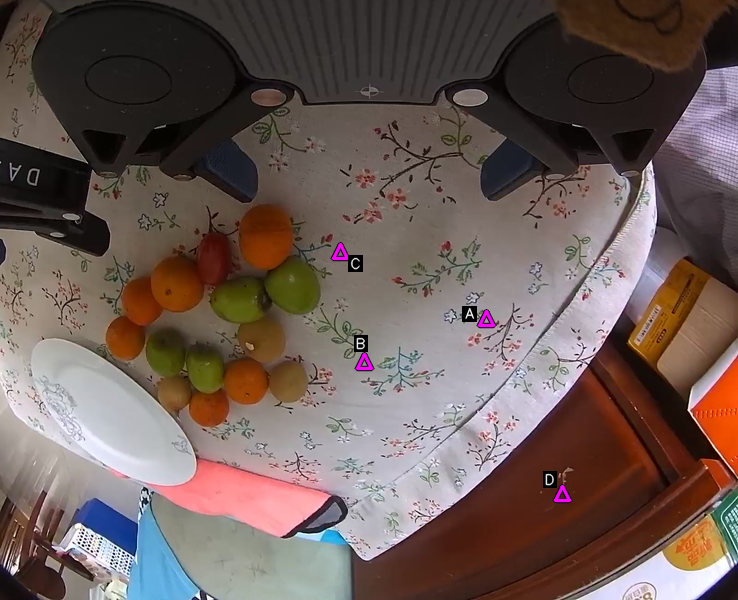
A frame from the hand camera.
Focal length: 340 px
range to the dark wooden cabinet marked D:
200 mm
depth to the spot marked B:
233 mm
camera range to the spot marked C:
196 mm
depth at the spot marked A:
226 mm
